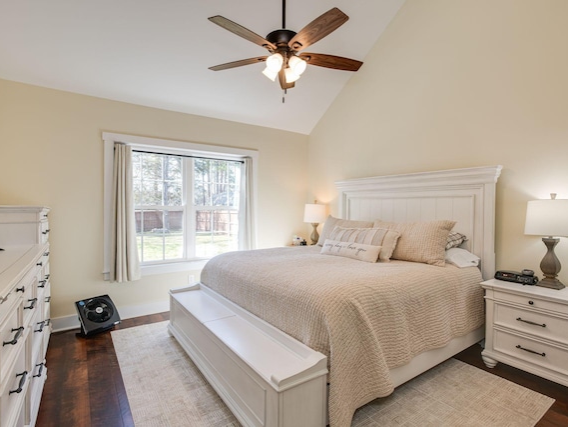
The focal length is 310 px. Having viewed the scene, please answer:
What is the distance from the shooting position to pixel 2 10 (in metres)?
2.43

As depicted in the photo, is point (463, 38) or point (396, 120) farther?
point (396, 120)

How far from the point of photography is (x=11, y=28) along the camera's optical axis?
2.57 metres

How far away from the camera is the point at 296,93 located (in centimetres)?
405

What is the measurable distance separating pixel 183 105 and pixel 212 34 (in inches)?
39.4

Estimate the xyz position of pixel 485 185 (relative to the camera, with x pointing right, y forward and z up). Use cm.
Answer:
(179, 267, 25)

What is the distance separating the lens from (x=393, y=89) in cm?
358

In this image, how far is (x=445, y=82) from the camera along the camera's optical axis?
3.07m

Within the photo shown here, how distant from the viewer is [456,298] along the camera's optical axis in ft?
7.54

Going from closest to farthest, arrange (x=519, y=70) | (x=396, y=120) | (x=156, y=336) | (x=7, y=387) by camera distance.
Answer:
(x=7, y=387) < (x=519, y=70) < (x=156, y=336) < (x=396, y=120)

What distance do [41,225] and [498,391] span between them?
3.65m

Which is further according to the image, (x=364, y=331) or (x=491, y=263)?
(x=491, y=263)

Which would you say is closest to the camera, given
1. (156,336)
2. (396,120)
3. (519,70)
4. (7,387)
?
(7,387)

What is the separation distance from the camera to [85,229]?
3.31 m

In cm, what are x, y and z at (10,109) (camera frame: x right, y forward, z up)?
(-253, 294, 96)

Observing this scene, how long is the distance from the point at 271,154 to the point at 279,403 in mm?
3587

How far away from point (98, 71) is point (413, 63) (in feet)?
10.7

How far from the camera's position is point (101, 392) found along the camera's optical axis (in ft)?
6.95

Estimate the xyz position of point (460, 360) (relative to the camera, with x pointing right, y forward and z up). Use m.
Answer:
(1.45, 2.47, -1.20)

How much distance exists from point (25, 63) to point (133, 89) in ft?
2.85

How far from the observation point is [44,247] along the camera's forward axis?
7.07 feet

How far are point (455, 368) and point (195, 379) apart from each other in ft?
6.46

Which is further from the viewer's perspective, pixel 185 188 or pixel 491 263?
pixel 185 188
